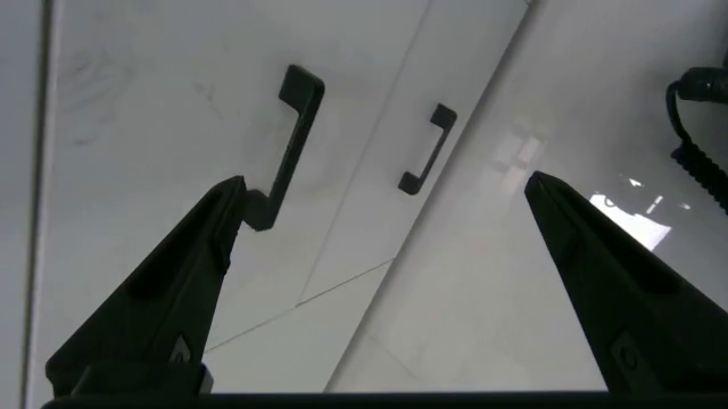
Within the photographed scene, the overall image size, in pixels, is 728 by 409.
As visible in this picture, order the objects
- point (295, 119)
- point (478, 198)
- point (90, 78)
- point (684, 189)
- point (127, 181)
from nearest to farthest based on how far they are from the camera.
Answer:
1. point (90, 78)
2. point (127, 181)
3. point (295, 119)
4. point (684, 189)
5. point (478, 198)

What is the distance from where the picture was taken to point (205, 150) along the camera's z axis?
0.595 ft

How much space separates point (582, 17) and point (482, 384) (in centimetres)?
56.8

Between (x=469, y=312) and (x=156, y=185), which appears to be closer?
(x=156, y=185)

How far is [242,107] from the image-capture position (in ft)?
0.600

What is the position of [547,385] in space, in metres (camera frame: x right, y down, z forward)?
(0.279, 0.267, 0.573)

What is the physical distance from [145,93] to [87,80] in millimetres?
19

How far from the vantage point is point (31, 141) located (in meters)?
0.131

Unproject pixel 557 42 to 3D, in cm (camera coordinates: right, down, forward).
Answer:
(25.9, -22.7, 50.3)

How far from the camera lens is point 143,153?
0.161 m

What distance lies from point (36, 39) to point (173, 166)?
6.7cm

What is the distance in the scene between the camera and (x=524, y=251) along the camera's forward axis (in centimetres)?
56.4

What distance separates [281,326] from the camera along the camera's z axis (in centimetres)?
33.8

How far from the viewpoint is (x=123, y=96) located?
143 millimetres

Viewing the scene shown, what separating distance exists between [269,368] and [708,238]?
0.519m

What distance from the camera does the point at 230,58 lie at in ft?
0.542

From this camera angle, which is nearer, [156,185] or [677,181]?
[156,185]
